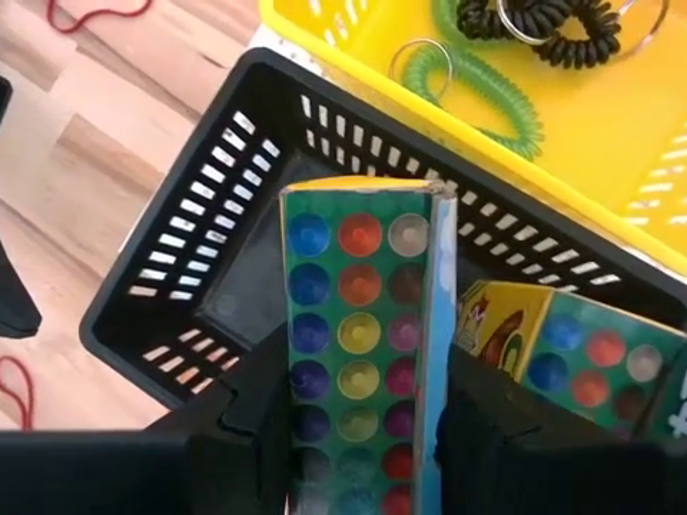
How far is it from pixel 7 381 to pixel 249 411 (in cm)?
38.9

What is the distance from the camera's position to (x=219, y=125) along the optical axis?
0.489ft

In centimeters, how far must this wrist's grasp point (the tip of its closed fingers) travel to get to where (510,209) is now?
6.6

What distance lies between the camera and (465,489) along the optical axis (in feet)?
0.243

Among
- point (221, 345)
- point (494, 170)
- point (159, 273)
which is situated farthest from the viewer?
point (221, 345)

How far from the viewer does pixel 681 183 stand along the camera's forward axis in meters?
0.160

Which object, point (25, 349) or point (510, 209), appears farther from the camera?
point (25, 349)

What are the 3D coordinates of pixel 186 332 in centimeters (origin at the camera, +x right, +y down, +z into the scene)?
(-6.2, 3.0, 17.9)

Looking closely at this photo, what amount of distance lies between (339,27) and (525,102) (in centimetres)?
7.6

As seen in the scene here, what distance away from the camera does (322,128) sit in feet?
0.540

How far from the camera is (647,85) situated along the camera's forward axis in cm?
18.3

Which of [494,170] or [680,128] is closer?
[494,170]

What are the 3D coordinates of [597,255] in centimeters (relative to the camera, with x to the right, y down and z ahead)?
(7.2, -0.1, 13.6)

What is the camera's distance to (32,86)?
356mm

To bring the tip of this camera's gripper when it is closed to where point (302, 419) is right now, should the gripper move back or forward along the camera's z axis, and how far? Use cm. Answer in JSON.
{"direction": "back", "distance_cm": 2.6}

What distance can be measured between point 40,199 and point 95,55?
0.122m

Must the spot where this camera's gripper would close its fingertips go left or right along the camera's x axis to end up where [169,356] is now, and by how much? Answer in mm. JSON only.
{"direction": "left", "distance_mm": 65}

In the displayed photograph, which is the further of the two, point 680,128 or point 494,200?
point 680,128

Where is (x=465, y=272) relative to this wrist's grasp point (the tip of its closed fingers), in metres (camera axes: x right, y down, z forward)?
(0.046, -0.013, 0.084)

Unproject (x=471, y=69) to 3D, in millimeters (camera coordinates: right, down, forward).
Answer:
(49, -72, 182)

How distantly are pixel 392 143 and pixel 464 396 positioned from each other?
0.092 meters

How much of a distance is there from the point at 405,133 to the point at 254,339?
108 mm

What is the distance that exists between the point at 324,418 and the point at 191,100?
320 mm

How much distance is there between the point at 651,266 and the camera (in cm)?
13.2

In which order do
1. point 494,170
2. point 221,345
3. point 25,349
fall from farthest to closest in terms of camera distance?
point 25,349 → point 221,345 → point 494,170

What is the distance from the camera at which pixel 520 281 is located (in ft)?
0.615

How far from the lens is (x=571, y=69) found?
18.5 centimetres
